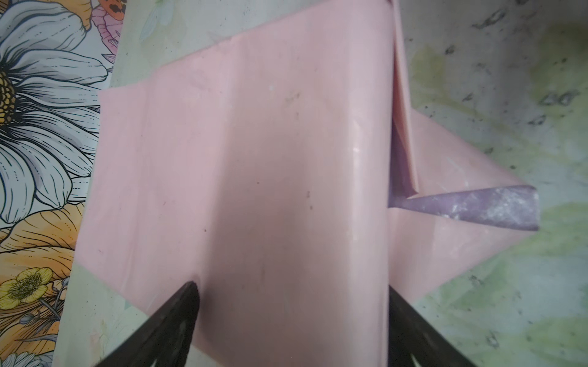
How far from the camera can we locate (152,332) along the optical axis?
0.216 ft

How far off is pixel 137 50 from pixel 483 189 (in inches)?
17.08

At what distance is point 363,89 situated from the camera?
0.066 metres

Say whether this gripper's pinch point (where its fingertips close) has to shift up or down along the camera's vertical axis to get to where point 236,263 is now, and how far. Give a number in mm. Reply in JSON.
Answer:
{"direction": "up", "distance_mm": 17}

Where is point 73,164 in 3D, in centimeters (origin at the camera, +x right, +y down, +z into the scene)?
(-37.6, -2.0, 36.4)

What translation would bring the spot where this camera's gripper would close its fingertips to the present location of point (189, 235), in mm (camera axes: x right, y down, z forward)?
(-46, -24, 7)

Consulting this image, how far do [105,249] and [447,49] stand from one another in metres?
0.252

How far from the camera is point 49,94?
326 millimetres

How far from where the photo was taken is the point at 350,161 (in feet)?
0.214

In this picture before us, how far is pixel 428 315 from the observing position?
0.115 meters

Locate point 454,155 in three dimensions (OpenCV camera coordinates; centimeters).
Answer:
(9.2, -1.1, 11.2)

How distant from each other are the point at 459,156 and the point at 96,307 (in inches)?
17.92

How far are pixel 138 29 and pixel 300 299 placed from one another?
0.429m

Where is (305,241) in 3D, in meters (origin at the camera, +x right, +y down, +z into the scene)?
(0.006, 0.021, 0.071)

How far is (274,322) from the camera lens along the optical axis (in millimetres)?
74

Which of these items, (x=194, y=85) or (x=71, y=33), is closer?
(x=194, y=85)

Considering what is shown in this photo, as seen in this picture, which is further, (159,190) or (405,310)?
(159,190)

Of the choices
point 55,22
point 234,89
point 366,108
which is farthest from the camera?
point 55,22

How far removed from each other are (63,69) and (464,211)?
53.7 centimetres

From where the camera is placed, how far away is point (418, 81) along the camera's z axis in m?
0.128

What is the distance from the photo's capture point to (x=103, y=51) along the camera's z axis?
37.0 cm

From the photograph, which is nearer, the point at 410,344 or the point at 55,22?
the point at 410,344

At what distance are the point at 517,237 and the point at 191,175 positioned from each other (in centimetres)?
16.3

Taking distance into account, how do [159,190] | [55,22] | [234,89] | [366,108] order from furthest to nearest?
[55,22] > [159,190] > [234,89] > [366,108]

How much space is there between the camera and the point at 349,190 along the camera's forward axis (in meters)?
0.066

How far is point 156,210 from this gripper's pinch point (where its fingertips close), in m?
0.083

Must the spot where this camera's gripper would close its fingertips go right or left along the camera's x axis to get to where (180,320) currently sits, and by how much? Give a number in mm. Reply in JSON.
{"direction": "left", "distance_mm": 40}
